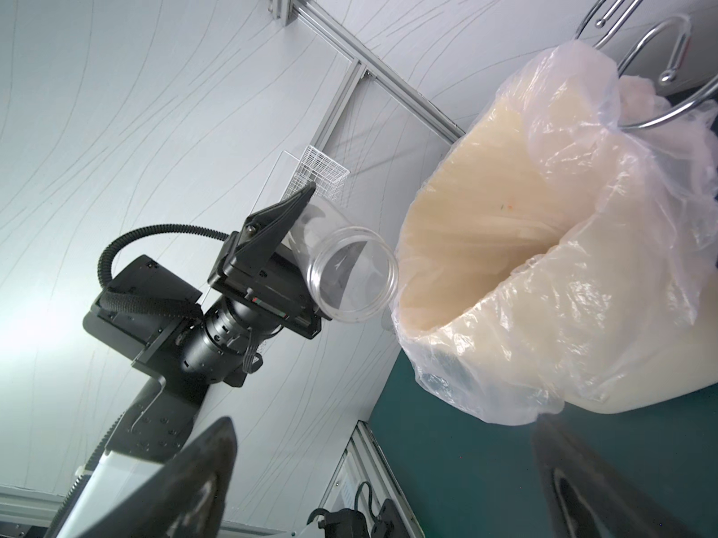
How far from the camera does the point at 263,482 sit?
714 millimetres

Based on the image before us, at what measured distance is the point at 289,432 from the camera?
28.39 inches

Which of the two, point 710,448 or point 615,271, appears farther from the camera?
point 710,448

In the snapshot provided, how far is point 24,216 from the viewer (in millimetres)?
581

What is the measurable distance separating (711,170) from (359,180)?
642 mm

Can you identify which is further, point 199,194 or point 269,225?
point 199,194

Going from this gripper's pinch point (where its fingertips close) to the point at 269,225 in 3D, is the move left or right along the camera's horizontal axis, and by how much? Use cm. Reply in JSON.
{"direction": "left", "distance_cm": 7.7}

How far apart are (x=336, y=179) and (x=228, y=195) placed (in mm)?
232

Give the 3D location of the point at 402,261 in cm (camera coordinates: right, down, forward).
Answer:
(5.0, -0.8, 32.8)

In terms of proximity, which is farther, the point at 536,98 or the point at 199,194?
the point at 199,194

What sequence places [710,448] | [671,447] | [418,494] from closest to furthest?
[710,448] → [671,447] → [418,494]

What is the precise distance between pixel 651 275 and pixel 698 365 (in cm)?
18.1

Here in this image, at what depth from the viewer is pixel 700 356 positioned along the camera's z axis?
0.230m

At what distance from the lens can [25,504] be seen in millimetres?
619

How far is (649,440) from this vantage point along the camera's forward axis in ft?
0.935

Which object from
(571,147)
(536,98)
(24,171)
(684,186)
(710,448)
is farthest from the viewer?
(24,171)

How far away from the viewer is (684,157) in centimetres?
12.9

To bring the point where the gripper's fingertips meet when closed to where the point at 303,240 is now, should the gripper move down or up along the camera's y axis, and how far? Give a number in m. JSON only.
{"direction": "up", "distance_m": 0.070}

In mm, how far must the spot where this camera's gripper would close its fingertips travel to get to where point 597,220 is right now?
144

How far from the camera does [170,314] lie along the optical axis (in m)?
0.269

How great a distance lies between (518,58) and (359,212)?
0.422m

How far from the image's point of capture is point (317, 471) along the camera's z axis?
29.38 inches

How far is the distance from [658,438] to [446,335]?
266 millimetres

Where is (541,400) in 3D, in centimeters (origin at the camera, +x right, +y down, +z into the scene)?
(13.1, 8.7, 20.8)

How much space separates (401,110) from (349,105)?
0.133 metres

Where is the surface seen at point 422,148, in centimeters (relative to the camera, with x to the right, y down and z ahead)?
(16.5, -28.9, 75.8)

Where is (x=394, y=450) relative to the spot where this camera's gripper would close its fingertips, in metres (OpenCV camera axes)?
(0.065, 0.291, 0.514)
